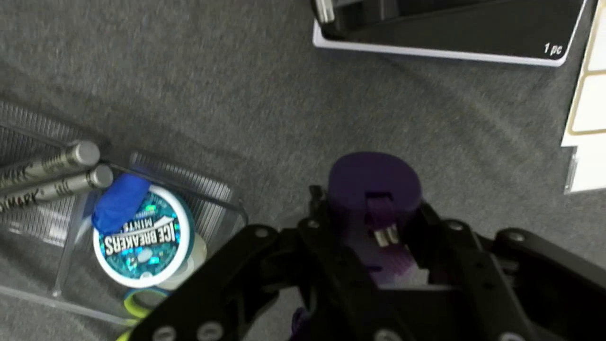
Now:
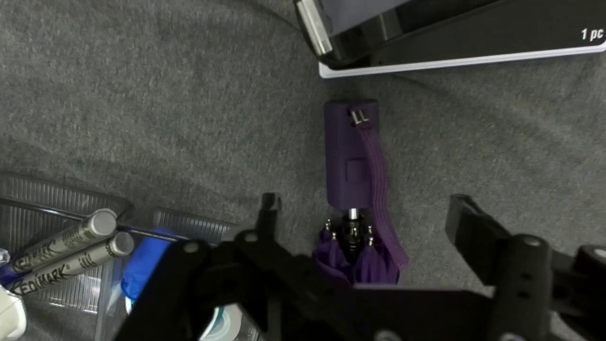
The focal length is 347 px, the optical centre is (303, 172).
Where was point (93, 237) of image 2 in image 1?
[76, 165]
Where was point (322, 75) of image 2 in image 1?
[314, 42]
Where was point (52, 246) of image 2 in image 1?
[28, 169]
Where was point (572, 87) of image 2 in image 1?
[528, 94]
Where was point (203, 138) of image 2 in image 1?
[190, 85]
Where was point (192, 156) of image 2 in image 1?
[177, 102]
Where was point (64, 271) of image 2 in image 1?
[38, 196]
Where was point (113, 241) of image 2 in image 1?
[94, 173]
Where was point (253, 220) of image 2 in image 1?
[228, 172]
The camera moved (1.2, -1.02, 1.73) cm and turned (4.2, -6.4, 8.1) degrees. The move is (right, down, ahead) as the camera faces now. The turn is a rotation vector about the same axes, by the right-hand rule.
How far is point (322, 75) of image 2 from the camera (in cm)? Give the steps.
Same point in image 1: (314, 42)
Lens distortion: small
Without the rotation = (314, 42) rotated by (-4.2, 6.4, -8.1) degrees = (336, 66)
Disparity in x = 336 − 322 = 14 px
Pixels from centre = 336 − 303 = 33 px
Depth = (focal length × move right − pixels from centre × move ahead) ÷ disparity = (347 × 1.2 − 33 × 1.73) ÷ 14 = (416.4 − 57.09) ÷ 14 = 359.31 ÷ 14 = 25.7 cm
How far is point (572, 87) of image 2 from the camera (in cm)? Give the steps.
Same point in image 1: (528, 94)
Lens distortion: small
Without the rotation = (528, 94) rotated by (-4.2, 6.4, -8.1) degrees = (570, 80)
Disparity in y = 80 − 87 = -7 px, too small to triangulate
Depth ≈ 25.6 cm
